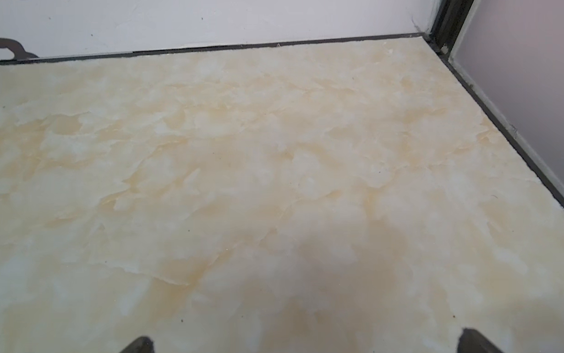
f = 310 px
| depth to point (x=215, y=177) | 277 millimetres. |
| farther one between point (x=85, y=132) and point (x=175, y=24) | Point (x=175, y=24). |
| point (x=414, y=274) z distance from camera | 223 millimetres. |
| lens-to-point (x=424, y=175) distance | 280 millimetres. |
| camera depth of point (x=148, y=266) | 229 millimetres. |
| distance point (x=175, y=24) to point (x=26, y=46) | 177 millimetres. |
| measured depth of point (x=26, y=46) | 402 millimetres. |
